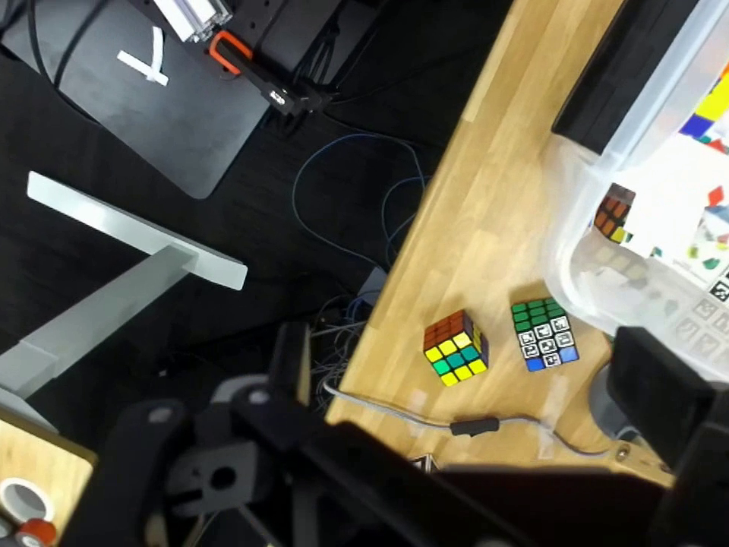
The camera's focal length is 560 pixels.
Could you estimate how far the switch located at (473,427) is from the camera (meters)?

0.698 meters

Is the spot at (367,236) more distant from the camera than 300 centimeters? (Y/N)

N

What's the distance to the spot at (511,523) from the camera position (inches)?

3.1 inches

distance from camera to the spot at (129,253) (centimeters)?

157.0 centimeters

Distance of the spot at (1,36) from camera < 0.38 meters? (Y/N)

N

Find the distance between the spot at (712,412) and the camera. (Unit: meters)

0.113 meters

